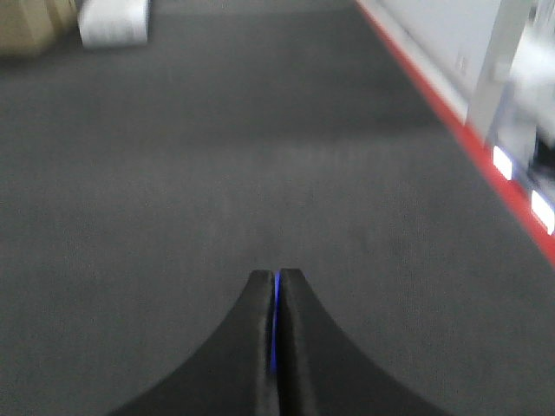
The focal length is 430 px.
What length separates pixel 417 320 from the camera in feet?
1.289

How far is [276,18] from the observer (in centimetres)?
107.6

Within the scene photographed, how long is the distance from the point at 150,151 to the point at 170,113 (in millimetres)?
108

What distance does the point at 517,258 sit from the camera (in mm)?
447

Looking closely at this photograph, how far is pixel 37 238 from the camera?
479 millimetres

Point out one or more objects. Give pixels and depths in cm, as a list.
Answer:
- dark grey belt (261, 146): 61.5 cm
- cardboard box (30, 25): 86.9 cm
- white box (113, 22): 93.0 cm

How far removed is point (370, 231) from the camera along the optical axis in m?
0.480

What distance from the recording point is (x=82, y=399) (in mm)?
343

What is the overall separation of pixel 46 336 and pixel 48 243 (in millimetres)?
122

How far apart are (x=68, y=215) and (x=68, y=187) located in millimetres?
56

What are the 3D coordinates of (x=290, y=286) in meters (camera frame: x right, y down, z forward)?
(0.003, 0.024, 0.111)

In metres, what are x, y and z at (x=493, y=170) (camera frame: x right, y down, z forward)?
(0.281, -0.032, 0.564)

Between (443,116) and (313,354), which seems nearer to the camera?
(313,354)

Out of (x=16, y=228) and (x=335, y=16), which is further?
(x=335, y=16)

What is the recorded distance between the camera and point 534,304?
40.4 centimetres

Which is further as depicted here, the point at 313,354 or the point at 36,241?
the point at 36,241

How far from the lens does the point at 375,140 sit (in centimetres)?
62.3

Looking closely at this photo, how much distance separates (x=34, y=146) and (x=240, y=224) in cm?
35.1
